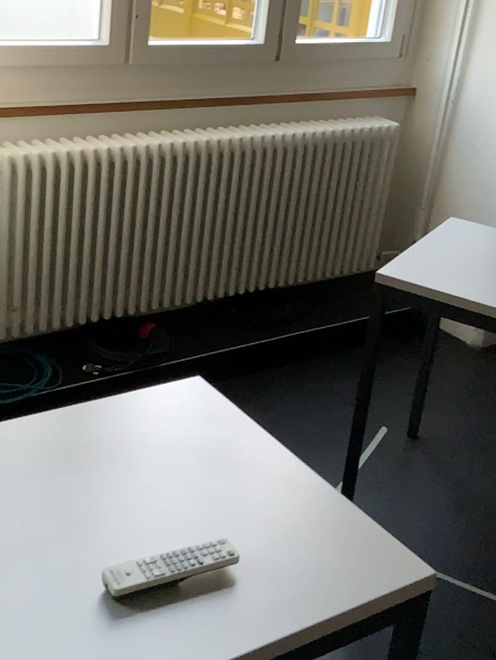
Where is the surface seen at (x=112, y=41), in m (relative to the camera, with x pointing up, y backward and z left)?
(0.90, -2.93, 0.42)

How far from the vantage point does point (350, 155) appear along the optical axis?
354cm

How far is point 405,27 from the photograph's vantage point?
369 centimetres

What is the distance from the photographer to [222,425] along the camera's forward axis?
1667 millimetres

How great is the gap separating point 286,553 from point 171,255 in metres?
1.98

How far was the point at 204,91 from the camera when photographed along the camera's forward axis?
3.19 m

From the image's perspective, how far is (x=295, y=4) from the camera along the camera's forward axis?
3.31m

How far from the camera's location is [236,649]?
47.9 inches

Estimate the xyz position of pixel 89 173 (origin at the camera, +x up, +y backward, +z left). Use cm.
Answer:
(48, -292, 48)

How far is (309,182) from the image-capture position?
3.49 metres

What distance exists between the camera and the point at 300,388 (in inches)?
129

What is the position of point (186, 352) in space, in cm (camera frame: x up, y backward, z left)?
(-7, -329, 21)

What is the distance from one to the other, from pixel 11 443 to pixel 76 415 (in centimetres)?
13

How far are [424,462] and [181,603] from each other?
6.16 feet

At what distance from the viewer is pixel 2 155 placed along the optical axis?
2.73 meters
